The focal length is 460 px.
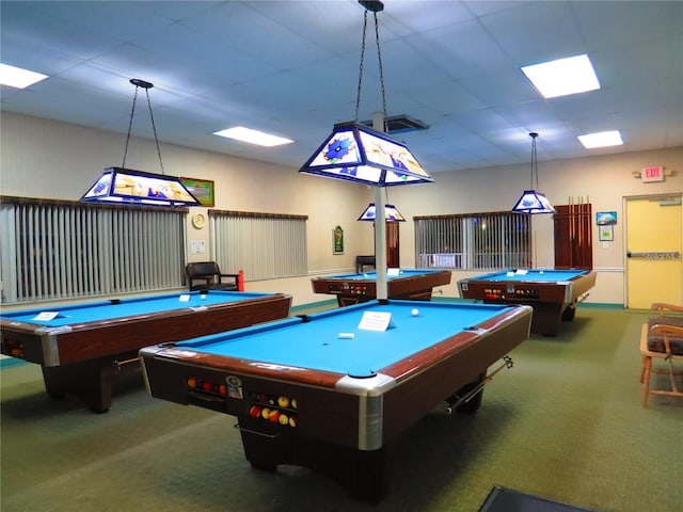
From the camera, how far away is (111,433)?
9.89 feet

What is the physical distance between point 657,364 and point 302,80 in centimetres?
423

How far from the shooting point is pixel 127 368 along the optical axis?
3467 millimetres

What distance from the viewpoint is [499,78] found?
165 inches

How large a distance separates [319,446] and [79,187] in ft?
15.8

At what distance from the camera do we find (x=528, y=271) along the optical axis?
6938mm

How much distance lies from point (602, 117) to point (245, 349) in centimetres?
529

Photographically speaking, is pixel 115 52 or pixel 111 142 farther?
pixel 111 142

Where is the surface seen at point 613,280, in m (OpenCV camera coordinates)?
(4.66, 0.41, 7.89)

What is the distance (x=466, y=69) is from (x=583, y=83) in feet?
4.08

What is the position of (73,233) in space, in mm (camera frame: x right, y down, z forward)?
(-3139, -268, 5375)

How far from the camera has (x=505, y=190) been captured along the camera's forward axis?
8.81m

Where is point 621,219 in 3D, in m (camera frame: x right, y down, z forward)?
(4.74, -0.62, 7.77)

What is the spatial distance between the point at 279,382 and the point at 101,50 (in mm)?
3102

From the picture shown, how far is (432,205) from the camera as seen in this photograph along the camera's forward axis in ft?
31.5

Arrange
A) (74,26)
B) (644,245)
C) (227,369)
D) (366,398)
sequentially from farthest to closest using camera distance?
(644,245) → (74,26) → (227,369) → (366,398)

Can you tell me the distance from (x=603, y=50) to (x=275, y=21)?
2.53 m

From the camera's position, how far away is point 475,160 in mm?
8305

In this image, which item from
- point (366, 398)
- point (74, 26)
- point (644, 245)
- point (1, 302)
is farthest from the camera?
point (644, 245)

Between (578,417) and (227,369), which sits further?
(578,417)

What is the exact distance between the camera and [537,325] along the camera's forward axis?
222 inches

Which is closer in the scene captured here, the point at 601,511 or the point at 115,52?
the point at 601,511

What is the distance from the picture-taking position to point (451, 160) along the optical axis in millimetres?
8289
